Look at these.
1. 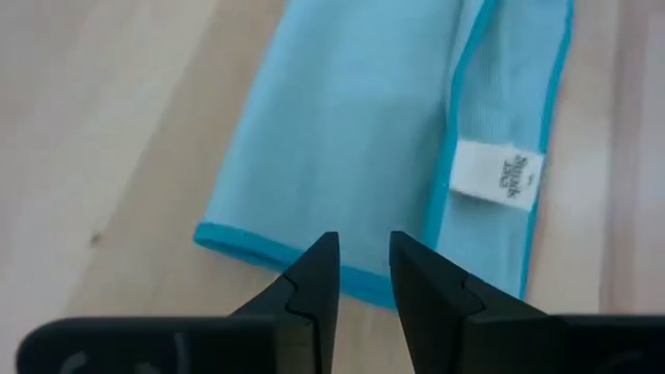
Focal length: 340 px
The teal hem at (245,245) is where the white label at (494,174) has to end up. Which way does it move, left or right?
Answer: left
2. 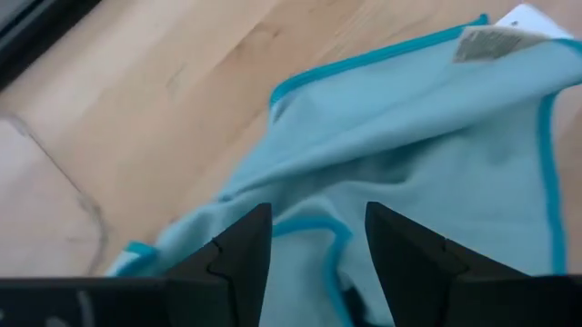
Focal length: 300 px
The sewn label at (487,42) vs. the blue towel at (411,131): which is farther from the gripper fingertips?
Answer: the sewn label
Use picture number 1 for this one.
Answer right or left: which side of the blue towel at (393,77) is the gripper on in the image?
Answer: left
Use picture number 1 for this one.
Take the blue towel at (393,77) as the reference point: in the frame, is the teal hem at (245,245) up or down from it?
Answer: down
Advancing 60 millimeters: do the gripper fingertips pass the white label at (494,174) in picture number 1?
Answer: nope
